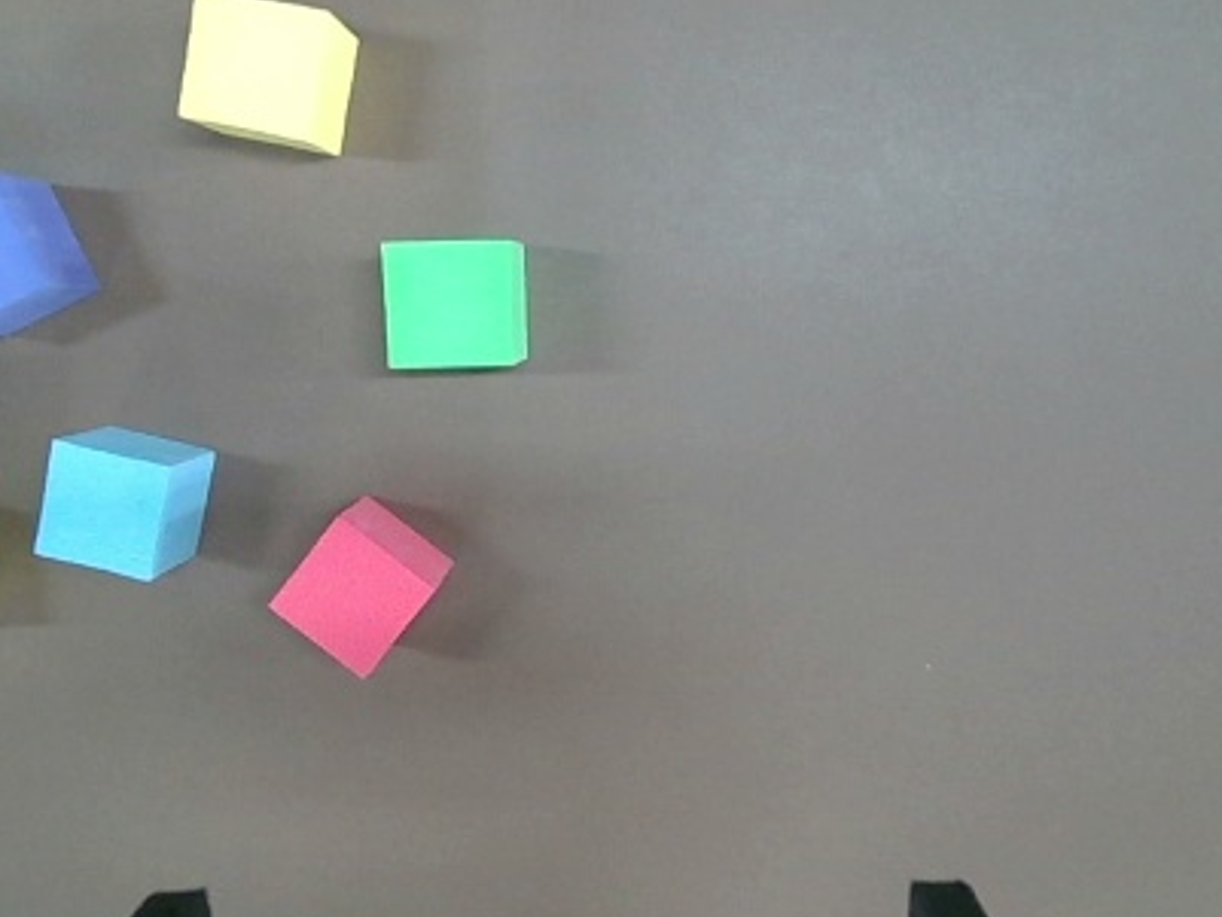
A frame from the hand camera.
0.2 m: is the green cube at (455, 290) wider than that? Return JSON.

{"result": false}

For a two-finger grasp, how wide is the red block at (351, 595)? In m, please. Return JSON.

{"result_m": 0.058}

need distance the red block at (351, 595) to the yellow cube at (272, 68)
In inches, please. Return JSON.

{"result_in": 9.9}

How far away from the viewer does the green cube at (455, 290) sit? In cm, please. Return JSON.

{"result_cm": 56.0}

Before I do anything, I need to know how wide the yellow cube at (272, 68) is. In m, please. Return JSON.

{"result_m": 0.075}

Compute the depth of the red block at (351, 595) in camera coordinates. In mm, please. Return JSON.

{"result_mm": 579}

